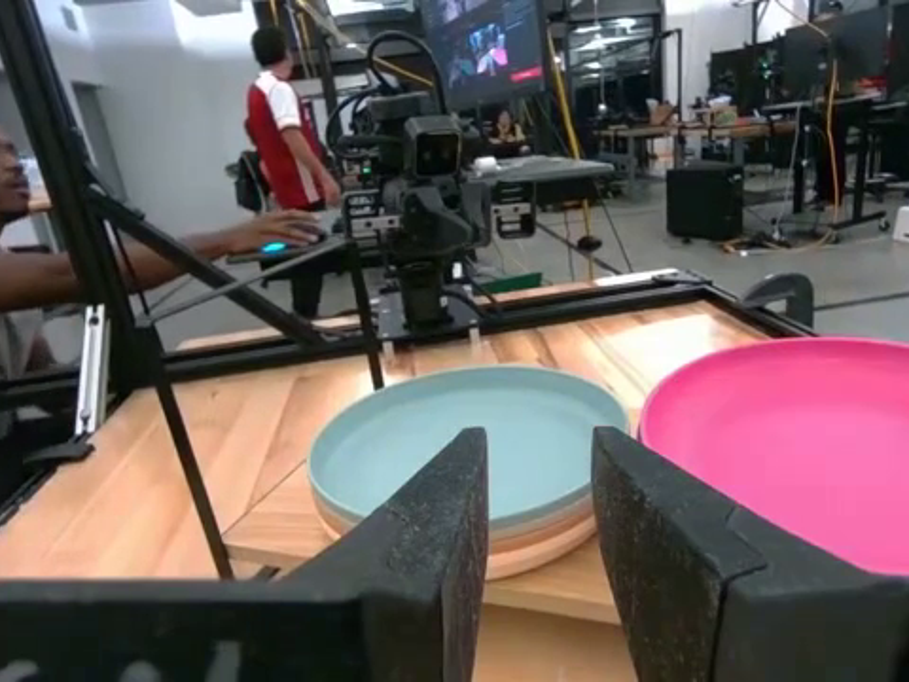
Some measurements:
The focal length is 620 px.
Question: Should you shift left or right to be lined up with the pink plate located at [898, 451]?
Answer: right

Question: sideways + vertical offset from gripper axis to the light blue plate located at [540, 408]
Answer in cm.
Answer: 2.2 cm to the right / 12.1 cm down

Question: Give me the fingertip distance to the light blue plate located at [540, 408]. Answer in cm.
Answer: 28.9 cm

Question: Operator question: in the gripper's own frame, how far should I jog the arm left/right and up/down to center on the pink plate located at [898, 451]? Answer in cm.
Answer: 19.6 cm to the right / 10.2 cm down

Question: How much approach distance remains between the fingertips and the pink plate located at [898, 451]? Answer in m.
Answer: 0.174 m

